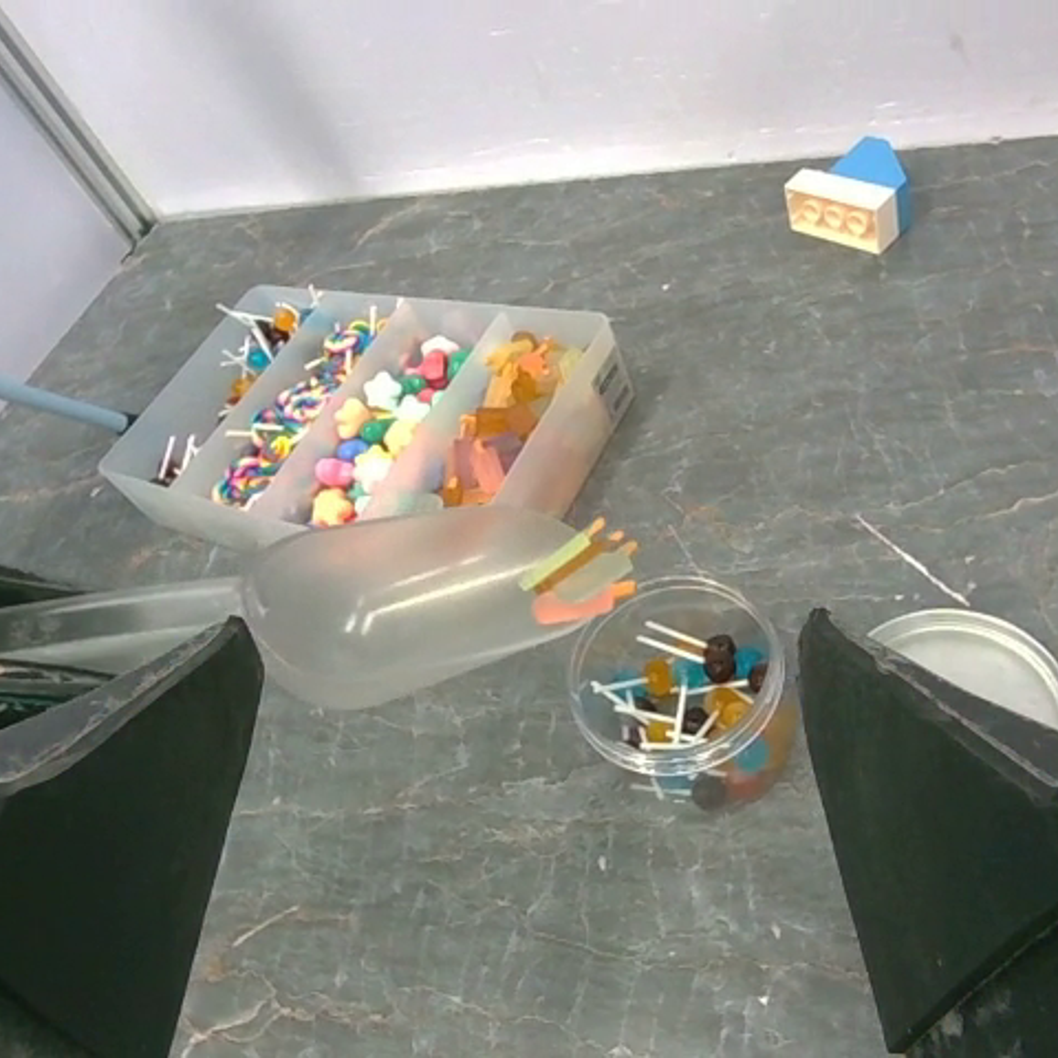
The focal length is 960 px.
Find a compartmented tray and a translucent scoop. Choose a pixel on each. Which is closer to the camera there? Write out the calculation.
Compartmented tray: at (549, 468), depth ≈ 48.3 cm
Translucent scoop: at (386, 600), depth ≈ 28.8 cm
Comparison: 28.8 < 48.3
Closer to the camera: translucent scoop
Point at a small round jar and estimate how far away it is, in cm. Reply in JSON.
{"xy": [713, 761], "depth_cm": 33.4}
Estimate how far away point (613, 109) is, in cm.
67.8
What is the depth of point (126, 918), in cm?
10.1
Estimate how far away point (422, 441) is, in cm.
50.9
